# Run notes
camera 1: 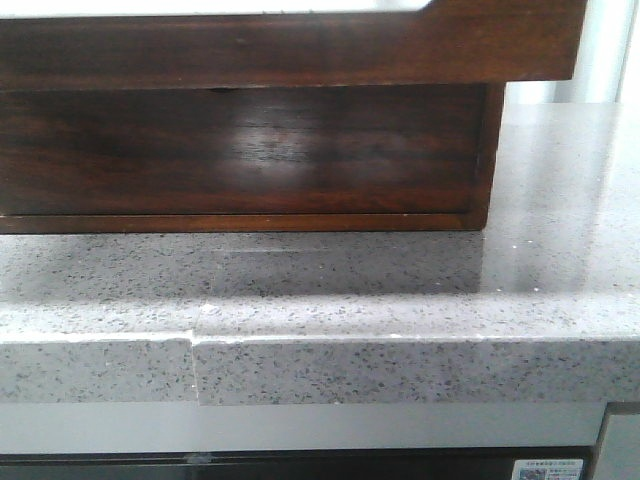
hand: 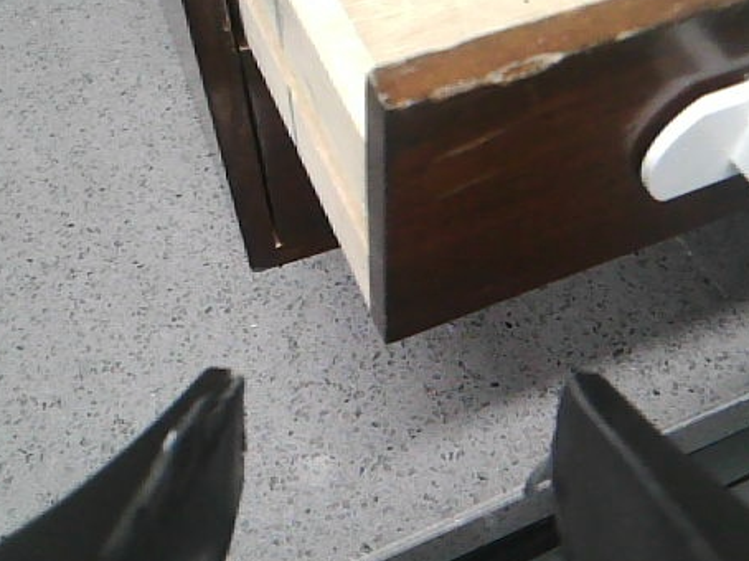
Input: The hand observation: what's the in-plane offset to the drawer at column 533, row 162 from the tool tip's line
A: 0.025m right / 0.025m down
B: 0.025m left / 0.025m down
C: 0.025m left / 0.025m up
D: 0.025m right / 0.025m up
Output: D
